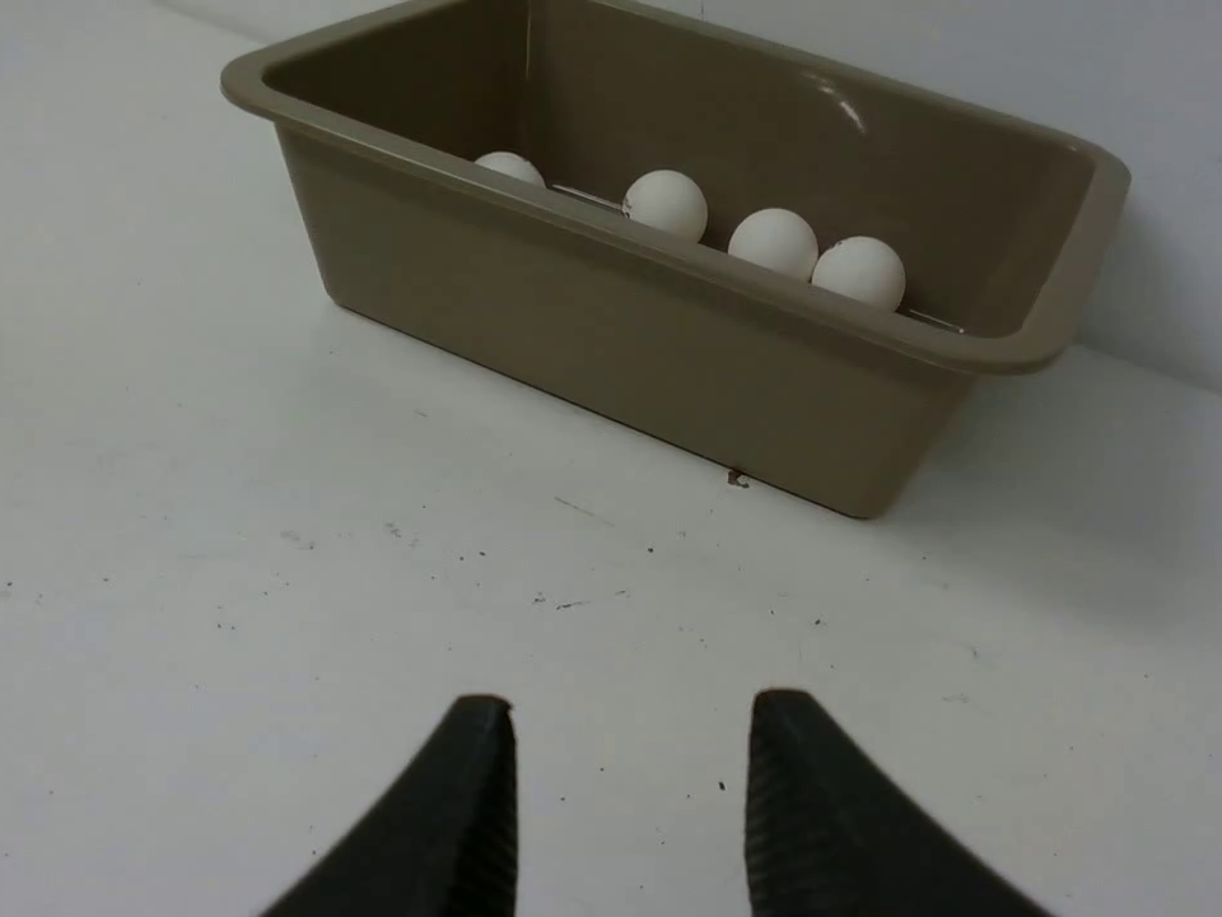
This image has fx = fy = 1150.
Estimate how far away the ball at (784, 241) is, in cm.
49.9
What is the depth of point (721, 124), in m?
0.545
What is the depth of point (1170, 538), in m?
0.439
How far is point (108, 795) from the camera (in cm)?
28.6
